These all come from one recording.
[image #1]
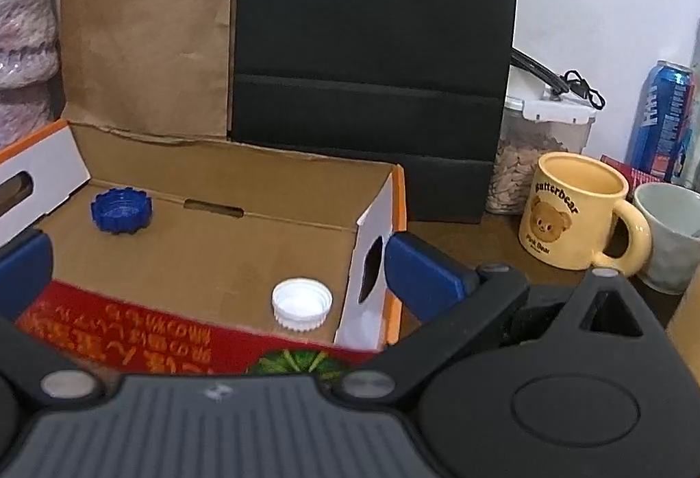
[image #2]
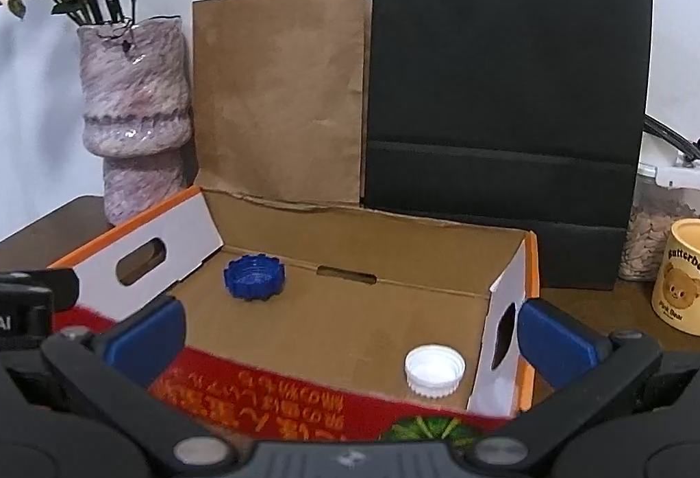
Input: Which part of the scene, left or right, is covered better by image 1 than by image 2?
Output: right
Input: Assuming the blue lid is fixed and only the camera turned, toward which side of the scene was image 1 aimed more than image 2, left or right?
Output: right
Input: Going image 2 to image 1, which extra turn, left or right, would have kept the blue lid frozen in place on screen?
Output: left
